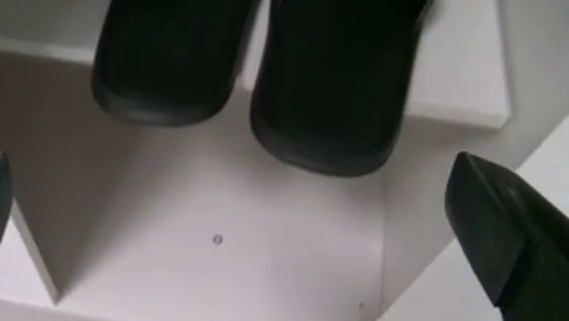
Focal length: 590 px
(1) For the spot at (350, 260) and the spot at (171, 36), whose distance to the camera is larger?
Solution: the spot at (350, 260)
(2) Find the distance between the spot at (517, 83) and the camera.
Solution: 30.3 centimetres
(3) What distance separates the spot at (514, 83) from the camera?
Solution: 30.5 centimetres
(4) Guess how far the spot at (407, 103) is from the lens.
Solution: 29.8 centimetres
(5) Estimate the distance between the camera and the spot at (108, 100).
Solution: 27.7 centimetres
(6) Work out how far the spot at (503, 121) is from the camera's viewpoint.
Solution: 30.3 centimetres
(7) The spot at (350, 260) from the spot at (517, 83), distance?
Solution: 21.9 centimetres
